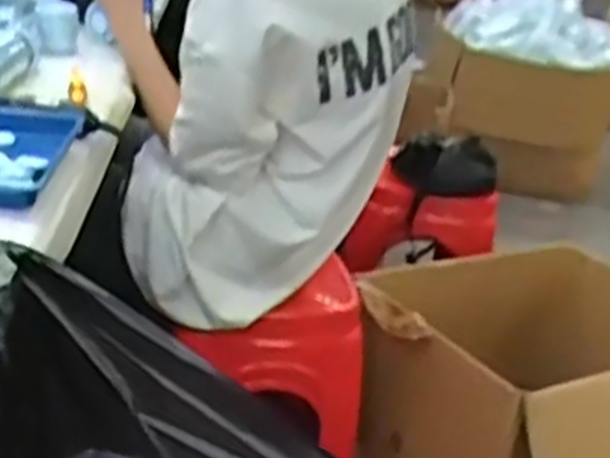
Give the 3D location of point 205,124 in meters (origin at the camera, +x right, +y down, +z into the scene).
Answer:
(-0.125, -0.131, 1.244)

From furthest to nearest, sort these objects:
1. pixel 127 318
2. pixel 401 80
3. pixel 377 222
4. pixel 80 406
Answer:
pixel 377 222
pixel 401 80
pixel 80 406
pixel 127 318

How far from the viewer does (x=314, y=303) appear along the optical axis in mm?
1340

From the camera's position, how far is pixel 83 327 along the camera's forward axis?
0.801m

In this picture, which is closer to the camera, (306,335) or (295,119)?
(295,119)

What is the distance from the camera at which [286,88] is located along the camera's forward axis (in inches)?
46.77

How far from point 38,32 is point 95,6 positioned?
0.177 metres

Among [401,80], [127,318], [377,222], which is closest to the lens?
[127,318]

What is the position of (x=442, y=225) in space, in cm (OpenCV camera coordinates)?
(26.0, -0.6, 192.2)

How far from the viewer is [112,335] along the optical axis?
801mm

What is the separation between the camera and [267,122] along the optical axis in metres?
1.228

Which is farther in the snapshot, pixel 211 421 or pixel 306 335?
pixel 306 335

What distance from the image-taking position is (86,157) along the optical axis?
102.9cm

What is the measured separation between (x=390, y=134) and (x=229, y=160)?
25.1 cm

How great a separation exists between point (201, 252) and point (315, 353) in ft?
0.781

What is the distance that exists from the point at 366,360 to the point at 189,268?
348 millimetres

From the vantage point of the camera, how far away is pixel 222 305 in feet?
4.199

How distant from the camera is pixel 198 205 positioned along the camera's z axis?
4.142ft

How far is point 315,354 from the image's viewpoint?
138.6 cm

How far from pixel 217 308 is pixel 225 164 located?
0.185 meters

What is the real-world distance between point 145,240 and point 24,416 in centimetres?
42.9

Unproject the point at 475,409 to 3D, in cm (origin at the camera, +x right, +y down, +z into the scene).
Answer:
(26.5, 28.1, 155.3)
